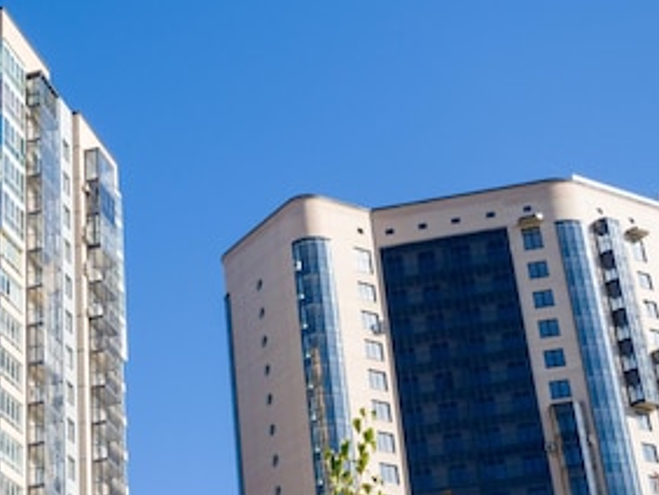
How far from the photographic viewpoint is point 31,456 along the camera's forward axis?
7679 cm

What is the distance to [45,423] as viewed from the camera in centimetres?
7776

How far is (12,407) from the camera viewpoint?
75850 mm

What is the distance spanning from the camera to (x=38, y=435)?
77.3 metres

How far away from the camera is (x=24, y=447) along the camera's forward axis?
7628 centimetres
